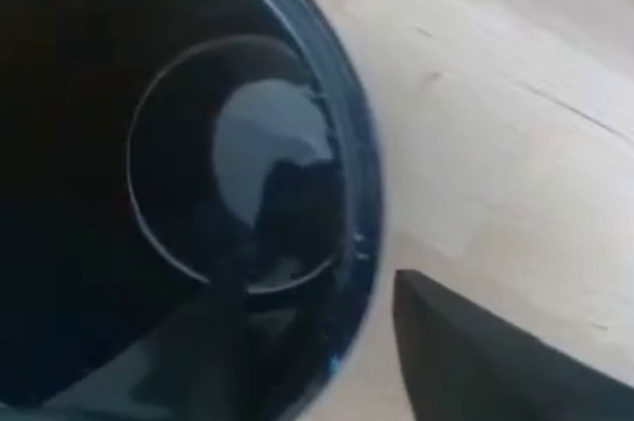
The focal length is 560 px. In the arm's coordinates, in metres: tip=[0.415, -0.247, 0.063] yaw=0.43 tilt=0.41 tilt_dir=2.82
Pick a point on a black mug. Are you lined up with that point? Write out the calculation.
Black mug: at (113, 157)
Going straight down, the gripper lands at: (328, 303)
Offset right in the picture ≈ -0.072 m
Offset up in the picture ≈ 0.028 m
Picture right, in the arm's axes = (cos(yaw), sin(yaw)) = (cos(0.43), sin(0.43)) = (0.909, 0.417)
Picture up, in the arm's axes = (-sin(yaw), cos(yaw)) = (-0.417, 0.909)
Move = offset right * picture right + offset up * picture up = -0.072 * (0.909, 0.417) + 0.028 * (-0.417, 0.909) = (-0.077, -0.005) m
Target = tip + move = (0.415, -0.247) + (-0.077, -0.005) = (0.338, -0.252) m
Length of the move = sqrt((-0.077)^2 + (-0.005)^2) = 0.077 m
Lined up (within 0.02 m)? 0.077 >= 0.02, so no
